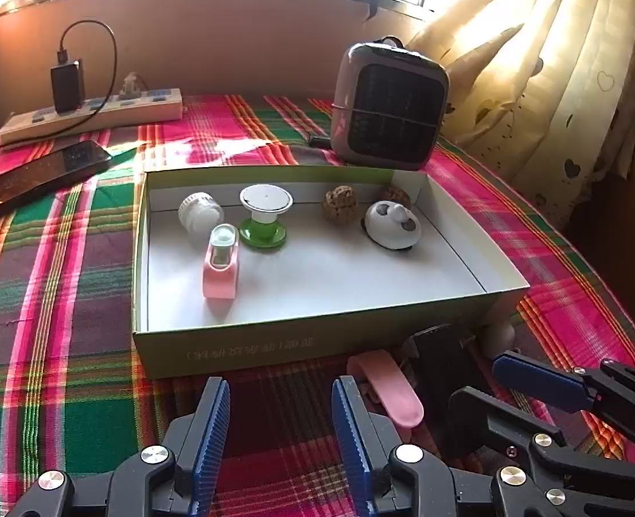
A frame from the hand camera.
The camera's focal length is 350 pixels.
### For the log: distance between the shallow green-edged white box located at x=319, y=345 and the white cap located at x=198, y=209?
11.5 centimeters

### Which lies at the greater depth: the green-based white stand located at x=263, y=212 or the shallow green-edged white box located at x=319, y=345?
the green-based white stand

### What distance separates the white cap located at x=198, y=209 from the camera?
21.3 centimeters

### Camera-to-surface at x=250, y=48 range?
50.5 centimeters

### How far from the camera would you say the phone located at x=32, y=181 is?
23.6 centimeters

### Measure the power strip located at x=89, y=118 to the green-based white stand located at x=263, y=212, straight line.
30.8 centimeters

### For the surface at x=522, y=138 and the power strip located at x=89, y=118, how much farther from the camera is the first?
32.8 centimeters

